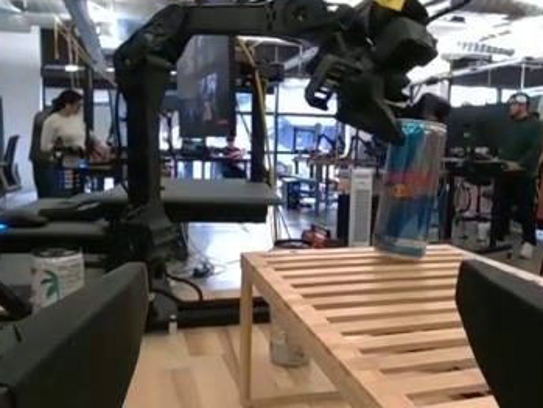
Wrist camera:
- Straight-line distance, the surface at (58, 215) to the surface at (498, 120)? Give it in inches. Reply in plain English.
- The distance of the surface at (58, 215) from the surface at (498, 120) is about 173.5 inches.
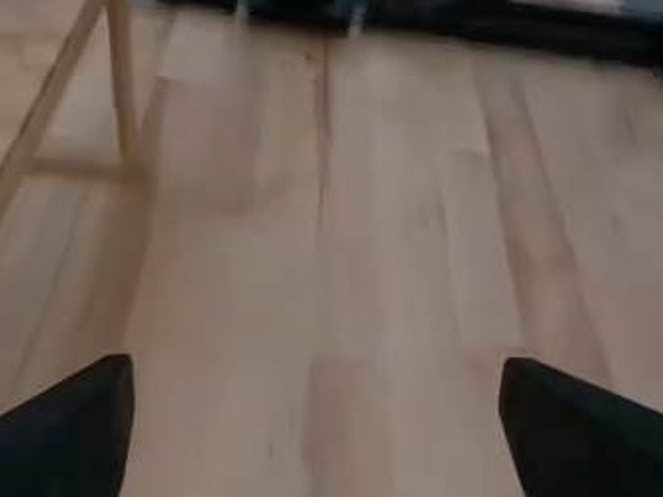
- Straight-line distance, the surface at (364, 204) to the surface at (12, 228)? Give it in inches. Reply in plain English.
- The distance of the surface at (364, 204) from the surface at (12, 228) is about 9.4 inches.
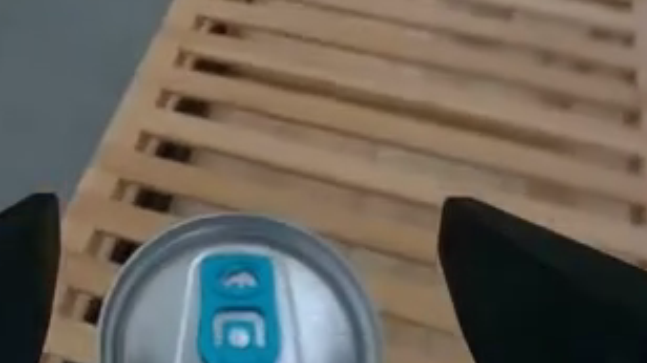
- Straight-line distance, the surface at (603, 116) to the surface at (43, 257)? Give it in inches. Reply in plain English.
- The distance of the surface at (603, 116) from the surface at (43, 257) is about 12.0 inches.
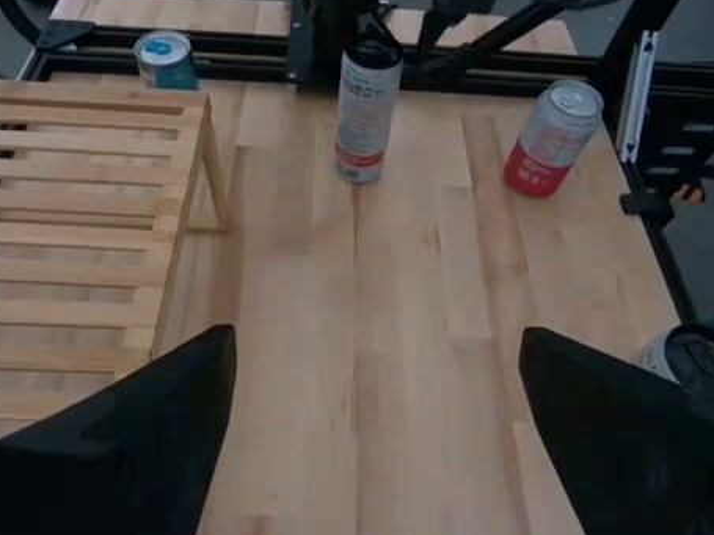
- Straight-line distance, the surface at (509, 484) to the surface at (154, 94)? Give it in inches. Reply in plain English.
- The distance of the surface at (509, 484) from the surface at (154, 94) is about 16.6 inches.
